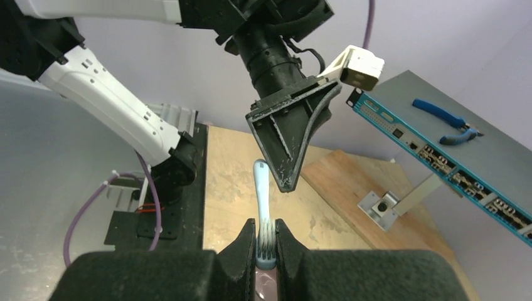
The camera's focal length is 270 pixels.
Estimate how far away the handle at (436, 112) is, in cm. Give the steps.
True span ≈ 10.9 cm
Edge pixels: (413, 101), (463, 125)
Span in pixels = √((463 - 413)² + (125 - 101)²) = 55 px
Depth = focal length · true span / span in pixels = 270 · 10.9 / 55 = 53.5 cm
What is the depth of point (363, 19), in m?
0.660
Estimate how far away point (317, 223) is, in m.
0.660
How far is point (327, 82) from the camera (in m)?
0.269
